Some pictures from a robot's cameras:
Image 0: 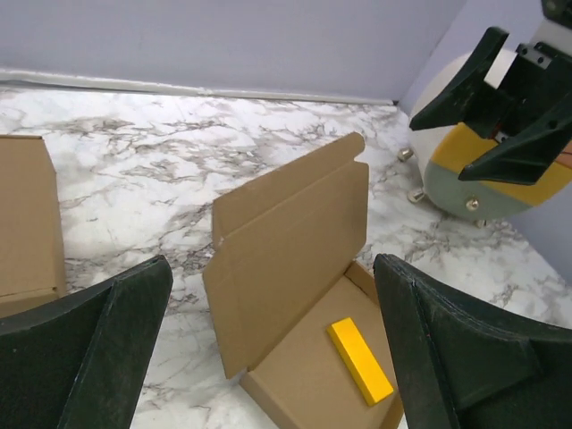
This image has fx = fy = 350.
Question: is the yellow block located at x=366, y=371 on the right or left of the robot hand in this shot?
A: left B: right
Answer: B: right

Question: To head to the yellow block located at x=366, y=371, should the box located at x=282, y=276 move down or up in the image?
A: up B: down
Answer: B: down

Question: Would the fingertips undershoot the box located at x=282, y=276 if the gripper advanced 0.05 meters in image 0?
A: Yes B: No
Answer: A: Yes

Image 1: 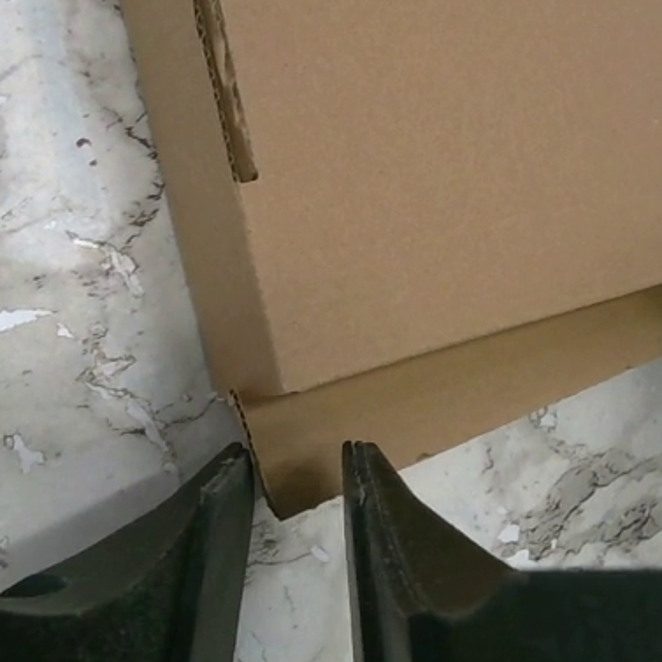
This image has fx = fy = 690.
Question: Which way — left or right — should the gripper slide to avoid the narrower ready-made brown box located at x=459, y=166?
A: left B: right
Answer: A: left

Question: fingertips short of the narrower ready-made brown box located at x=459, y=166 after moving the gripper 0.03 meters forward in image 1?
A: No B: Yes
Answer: B: Yes

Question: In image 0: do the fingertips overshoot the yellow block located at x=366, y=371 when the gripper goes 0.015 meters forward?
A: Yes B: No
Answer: B: No

